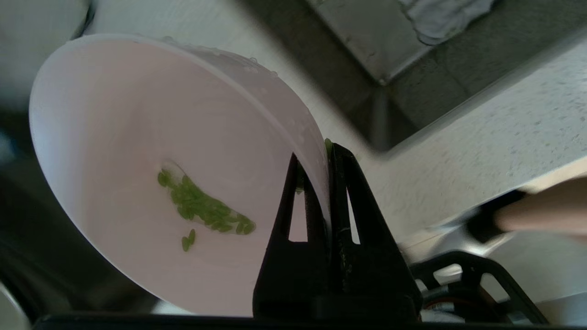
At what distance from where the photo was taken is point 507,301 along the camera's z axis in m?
0.34

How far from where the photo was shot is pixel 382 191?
1.145 feet

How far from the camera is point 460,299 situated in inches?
13.75

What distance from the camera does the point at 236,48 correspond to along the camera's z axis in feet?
1.03
